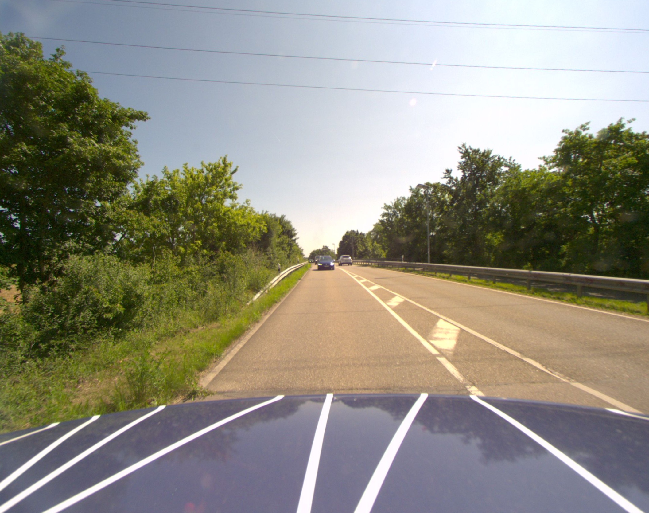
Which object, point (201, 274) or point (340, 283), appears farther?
point (340, 283)

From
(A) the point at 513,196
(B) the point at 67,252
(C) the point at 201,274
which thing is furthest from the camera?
(A) the point at 513,196

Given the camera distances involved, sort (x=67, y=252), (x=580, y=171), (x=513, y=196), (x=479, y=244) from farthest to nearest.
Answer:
1. (x=479, y=244)
2. (x=513, y=196)
3. (x=580, y=171)
4. (x=67, y=252)

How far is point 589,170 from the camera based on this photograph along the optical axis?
13.1 meters

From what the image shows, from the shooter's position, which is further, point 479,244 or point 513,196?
point 479,244

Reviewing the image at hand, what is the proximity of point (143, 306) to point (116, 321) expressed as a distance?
0.52 m

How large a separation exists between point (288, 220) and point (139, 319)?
28529 millimetres

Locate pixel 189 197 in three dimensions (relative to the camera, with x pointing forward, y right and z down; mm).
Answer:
(12974, -6152, -2726)

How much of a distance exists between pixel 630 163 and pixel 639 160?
0.80 meters

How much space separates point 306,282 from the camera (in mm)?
17095

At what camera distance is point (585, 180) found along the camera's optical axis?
43.6 ft

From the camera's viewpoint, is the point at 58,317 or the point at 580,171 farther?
the point at 580,171

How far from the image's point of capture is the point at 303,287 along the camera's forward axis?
14.5m

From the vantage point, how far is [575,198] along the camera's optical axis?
15078 mm

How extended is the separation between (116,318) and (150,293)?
1.93 meters

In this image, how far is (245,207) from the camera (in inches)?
637

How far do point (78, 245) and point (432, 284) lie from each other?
47.7 ft

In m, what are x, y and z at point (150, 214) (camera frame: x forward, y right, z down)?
(10.29, -6.29, -1.51)

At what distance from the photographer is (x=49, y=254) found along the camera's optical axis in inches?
294

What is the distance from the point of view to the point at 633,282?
41.4 ft

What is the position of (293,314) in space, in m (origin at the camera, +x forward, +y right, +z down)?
(7.94, -0.87, 1.62)

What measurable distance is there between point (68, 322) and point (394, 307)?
305 inches

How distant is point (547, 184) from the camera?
13942 millimetres
